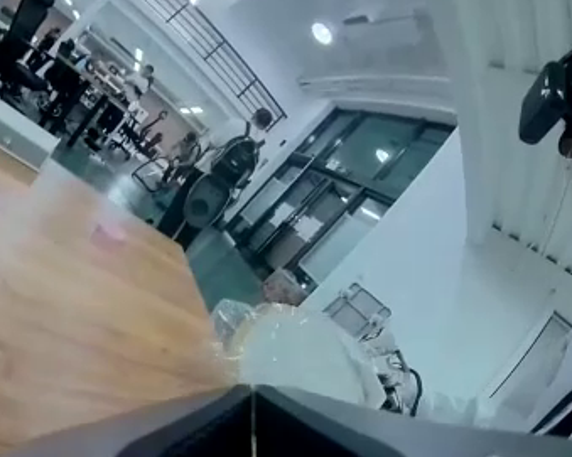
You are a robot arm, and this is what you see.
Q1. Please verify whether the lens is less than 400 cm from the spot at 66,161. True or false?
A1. True

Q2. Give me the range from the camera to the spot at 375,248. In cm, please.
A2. 346 cm

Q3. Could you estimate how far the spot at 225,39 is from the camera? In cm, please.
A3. 533 cm

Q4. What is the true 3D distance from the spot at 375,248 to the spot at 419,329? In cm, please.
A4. 123 cm

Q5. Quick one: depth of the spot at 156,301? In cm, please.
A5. 52 cm

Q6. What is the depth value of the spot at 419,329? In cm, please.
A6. 259 cm

